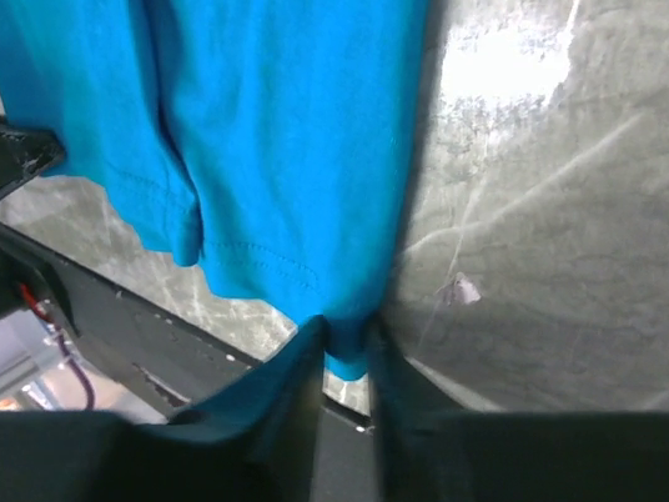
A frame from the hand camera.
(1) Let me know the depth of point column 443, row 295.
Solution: 12 centimetres
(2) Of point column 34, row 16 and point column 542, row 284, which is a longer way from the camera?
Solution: point column 34, row 16
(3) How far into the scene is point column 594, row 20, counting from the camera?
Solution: 7 centimetres
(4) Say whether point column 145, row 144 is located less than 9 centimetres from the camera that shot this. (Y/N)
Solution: N
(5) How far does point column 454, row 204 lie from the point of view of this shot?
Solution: 11 centimetres
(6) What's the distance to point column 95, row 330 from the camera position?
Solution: 38 centimetres
